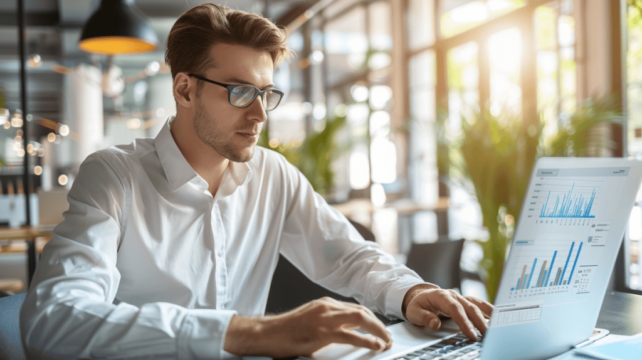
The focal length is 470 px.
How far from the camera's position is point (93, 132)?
22.9 feet

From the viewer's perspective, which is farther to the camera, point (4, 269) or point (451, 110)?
point (451, 110)

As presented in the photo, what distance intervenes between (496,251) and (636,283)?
0.87m

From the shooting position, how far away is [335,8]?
748 centimetres

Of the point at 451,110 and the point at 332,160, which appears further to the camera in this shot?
the point at 451,110

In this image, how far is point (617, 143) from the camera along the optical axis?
318 centimetres

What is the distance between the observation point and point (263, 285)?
1.59 m

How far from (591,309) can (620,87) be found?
2865mm

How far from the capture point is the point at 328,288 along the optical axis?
1.56m

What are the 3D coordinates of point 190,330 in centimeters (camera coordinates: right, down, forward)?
(-23, 26, 81)

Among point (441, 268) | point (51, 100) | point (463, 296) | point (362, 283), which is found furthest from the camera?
point (51, 100)

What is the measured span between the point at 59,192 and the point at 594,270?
3.78 metres

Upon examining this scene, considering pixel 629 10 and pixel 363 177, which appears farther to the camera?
pixel 363 177

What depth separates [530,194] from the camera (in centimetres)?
68

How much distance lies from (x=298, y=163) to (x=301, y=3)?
3354mm

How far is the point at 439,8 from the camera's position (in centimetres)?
570

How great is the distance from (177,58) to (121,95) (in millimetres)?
6274

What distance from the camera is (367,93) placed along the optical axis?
6.73 metres

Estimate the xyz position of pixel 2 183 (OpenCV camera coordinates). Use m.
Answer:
(-3.14, 0.03, 4.64)

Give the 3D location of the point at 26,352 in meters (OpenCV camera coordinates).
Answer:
(-0.55, 0.33, 0.89)

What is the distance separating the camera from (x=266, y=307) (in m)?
1.68

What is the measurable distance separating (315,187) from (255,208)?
2656 millimetres

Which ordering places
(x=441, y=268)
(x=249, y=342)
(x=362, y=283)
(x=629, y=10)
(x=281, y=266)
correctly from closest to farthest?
1. (x=249, y=342)
2. (x=362, y=283)
3. (x=281, y=266)
4. (x=441, y=268)
5. (x=629, y=10)
